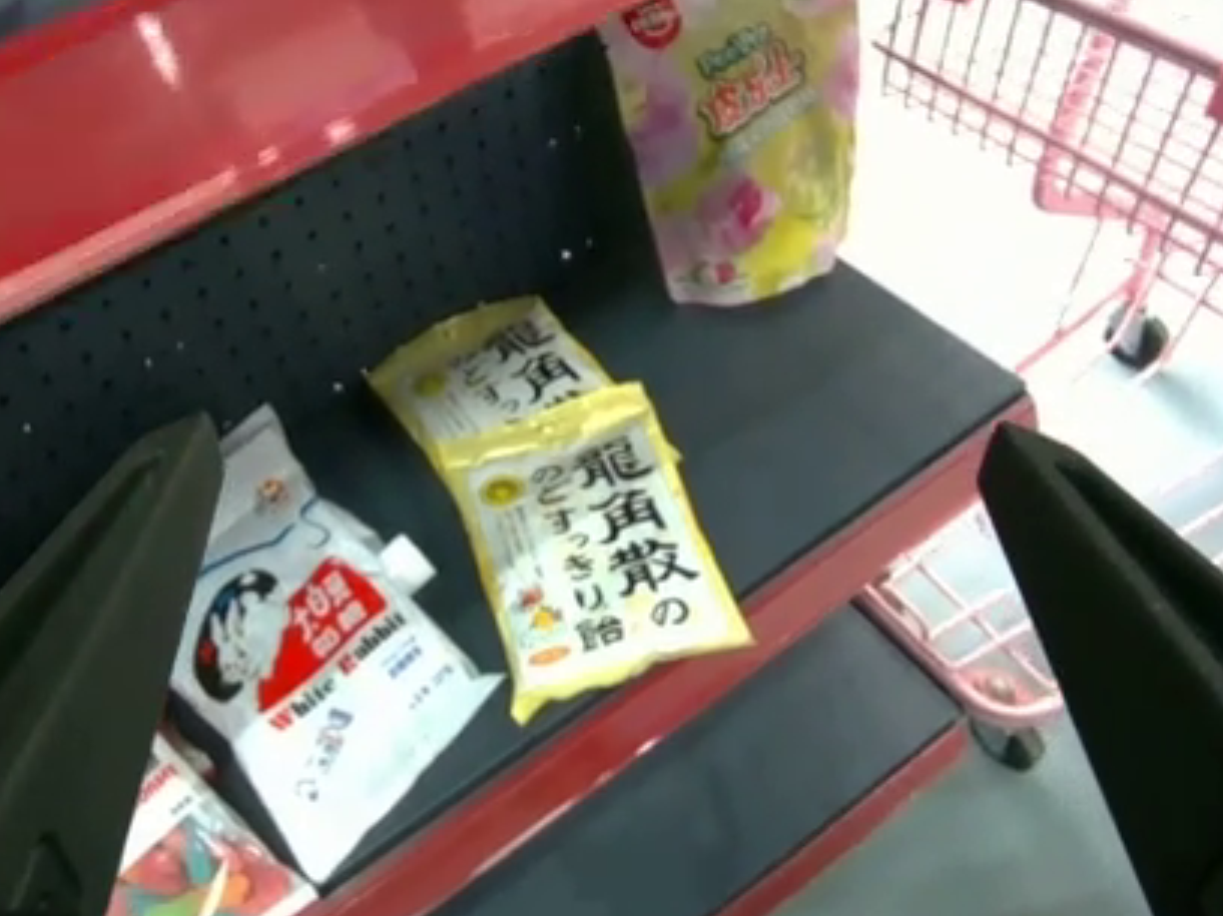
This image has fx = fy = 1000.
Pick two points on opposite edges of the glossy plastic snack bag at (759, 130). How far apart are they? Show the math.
True size ≈ 14.9 cm
Opposite edges: (636, 161), (852, 107)
Size in pixels = √((852 - 636)² + (161 - 107)²) = 223 px
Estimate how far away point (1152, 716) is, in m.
0.093
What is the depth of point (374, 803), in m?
0.506
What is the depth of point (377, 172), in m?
0.593
